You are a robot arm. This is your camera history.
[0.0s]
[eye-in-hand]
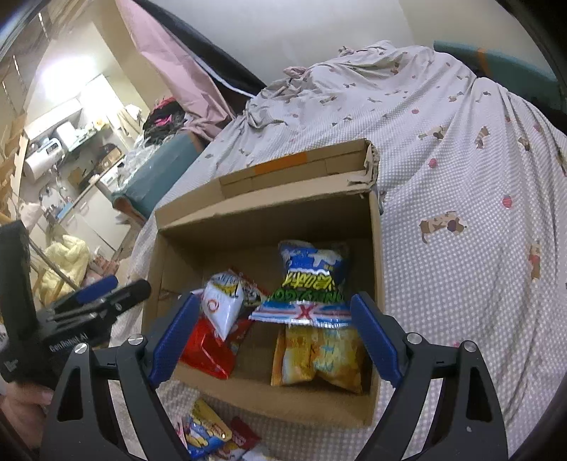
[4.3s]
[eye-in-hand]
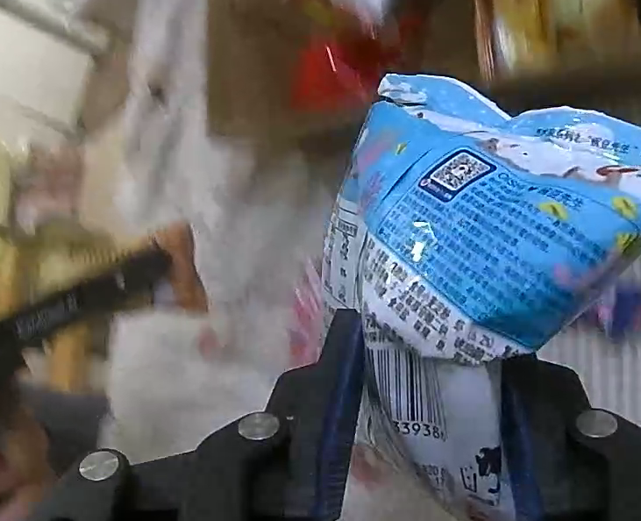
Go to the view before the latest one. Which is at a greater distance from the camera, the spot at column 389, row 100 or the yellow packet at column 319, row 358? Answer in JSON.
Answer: {"answer": "spot at column 389, row 100"}
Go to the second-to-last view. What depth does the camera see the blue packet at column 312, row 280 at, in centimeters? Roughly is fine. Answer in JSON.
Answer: {"answer_cm": 19}
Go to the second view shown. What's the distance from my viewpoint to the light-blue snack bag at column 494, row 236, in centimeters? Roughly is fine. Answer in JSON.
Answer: {"answer_cm": 9}
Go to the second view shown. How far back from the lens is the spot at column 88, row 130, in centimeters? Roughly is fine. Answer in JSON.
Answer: {"answer_cm": 245}
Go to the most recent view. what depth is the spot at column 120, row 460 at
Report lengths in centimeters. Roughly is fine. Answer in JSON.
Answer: {"answer_cm": 8}
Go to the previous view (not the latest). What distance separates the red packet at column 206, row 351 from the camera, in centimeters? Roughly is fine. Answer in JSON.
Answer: {"answer_cm": 22}
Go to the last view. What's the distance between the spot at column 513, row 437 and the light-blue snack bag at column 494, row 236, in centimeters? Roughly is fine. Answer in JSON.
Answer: {"answer_cm": 3}
